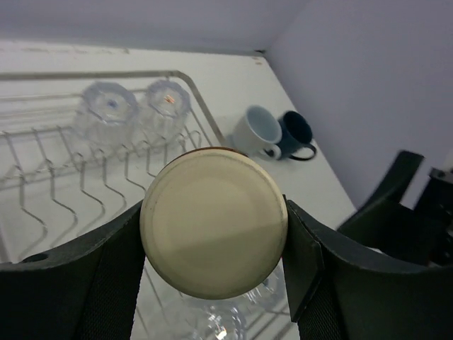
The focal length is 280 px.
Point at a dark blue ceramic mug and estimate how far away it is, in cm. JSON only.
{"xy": [296, 130], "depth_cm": 65.0}
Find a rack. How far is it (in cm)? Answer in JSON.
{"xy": [61, 189], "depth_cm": 37.2}
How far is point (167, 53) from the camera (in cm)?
61.4
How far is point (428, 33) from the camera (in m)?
0.602
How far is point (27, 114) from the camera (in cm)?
39.0
